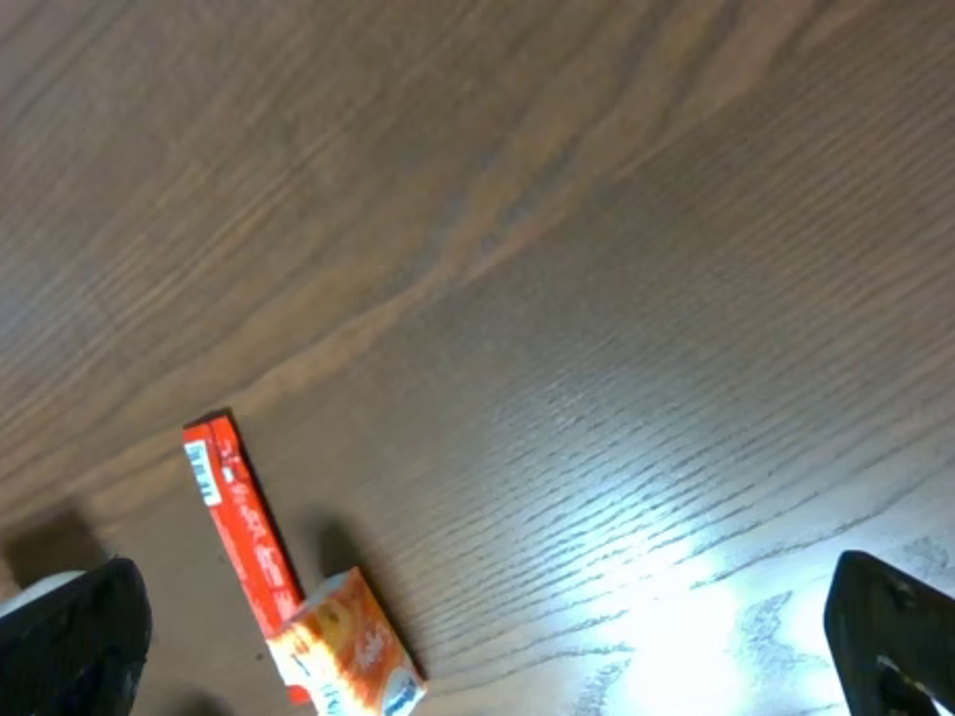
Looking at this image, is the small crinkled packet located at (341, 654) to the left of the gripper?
yep
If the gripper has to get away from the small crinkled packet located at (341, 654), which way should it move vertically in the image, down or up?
up
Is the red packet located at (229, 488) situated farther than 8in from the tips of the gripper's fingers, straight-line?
yep
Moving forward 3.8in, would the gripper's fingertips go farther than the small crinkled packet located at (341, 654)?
nope
